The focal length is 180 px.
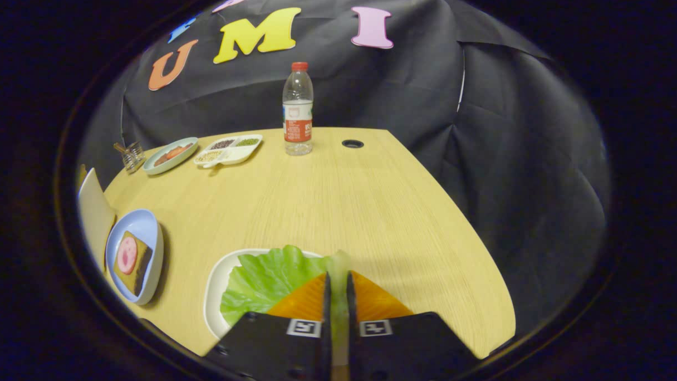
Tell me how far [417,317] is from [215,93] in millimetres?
868

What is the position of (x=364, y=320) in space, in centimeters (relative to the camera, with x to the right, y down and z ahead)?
(1.3, 7.7, 6.9)

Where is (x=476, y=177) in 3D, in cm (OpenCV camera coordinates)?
(55.1, -6.6, 55.8)

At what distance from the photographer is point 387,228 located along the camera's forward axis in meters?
0.232

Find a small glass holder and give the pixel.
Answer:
(131, 155)

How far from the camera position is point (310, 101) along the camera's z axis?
0.318m

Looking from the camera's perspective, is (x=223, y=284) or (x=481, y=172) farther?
(x=481, y=172)

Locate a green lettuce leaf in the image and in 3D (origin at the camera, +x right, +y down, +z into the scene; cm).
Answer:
(269,282), at (-6.8, 10.0, 14.1)

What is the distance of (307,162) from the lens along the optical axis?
0.374 metres

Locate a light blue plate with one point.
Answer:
[152,226]

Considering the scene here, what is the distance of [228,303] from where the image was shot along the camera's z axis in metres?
0.114

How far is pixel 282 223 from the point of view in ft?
0.772

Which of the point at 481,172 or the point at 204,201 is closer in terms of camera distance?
the point at 204,201

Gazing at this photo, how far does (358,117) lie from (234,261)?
27.31 inches

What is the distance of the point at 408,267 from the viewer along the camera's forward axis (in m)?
0.180

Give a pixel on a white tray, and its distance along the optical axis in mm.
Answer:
[215,293], 123 mm

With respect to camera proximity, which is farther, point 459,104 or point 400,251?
point 459,104

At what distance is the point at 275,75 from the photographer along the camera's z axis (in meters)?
0.502

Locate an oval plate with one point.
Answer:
(171,155)

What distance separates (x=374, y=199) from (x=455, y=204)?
153 millimetres

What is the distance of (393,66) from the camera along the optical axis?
50.8 centimetres

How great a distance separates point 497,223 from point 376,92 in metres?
0.751

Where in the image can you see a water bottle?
[298,110]
